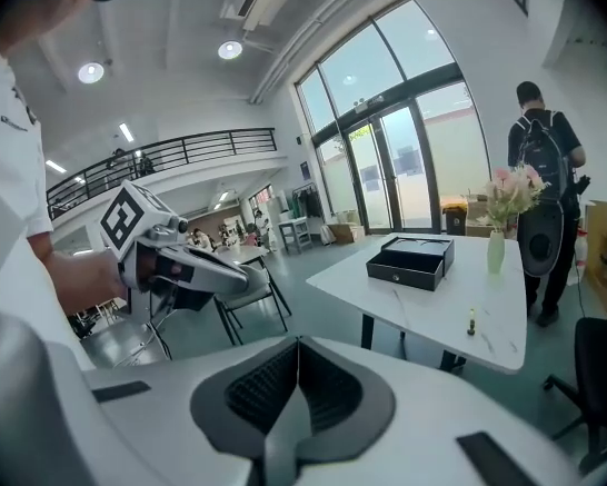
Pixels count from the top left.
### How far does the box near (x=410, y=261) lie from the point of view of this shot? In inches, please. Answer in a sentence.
The range from the camera to the box near (x=410, y=261) is 21.2 inches.

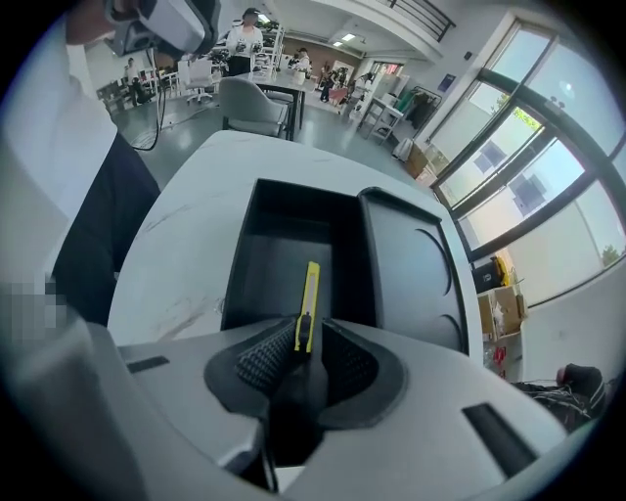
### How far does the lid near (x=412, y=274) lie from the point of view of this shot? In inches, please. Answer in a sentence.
The range from the camera to the lid near (x=412, y=274) is 4.9 inches.

